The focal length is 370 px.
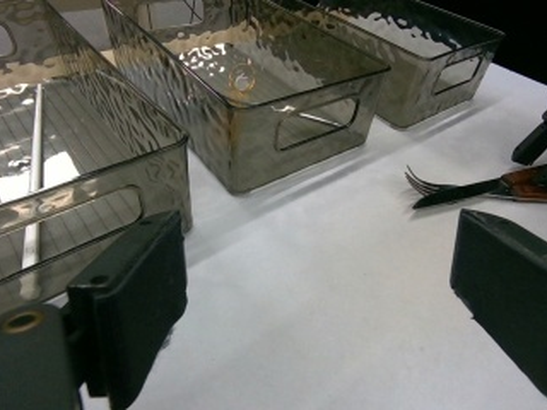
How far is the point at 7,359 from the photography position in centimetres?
5.7

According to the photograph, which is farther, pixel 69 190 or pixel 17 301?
pixel 17 301

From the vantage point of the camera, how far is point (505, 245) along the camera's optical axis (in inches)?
2.96

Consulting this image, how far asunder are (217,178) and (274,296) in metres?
0.11

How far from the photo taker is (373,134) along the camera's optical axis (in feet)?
1.21

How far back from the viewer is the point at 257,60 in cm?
45.5

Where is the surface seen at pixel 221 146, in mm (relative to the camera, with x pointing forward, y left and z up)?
(270, 37, 43)

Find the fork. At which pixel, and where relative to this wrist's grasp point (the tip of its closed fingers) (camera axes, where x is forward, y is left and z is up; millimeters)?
(423, 181), offset (203, -115, 28)

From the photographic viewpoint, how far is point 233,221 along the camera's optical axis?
0.27 m

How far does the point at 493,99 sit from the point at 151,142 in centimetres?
41.3

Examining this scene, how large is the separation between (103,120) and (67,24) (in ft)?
0.26

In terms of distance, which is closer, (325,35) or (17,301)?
(17,301)

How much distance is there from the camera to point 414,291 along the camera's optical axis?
237mm

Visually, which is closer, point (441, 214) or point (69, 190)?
point (69, 190)

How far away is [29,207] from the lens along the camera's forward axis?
0.564ft

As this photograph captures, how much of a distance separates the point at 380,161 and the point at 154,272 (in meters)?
0.29

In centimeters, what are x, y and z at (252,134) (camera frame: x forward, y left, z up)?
(25.3, 1.4, 4.8)

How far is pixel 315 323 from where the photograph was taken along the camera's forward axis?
0.713ft
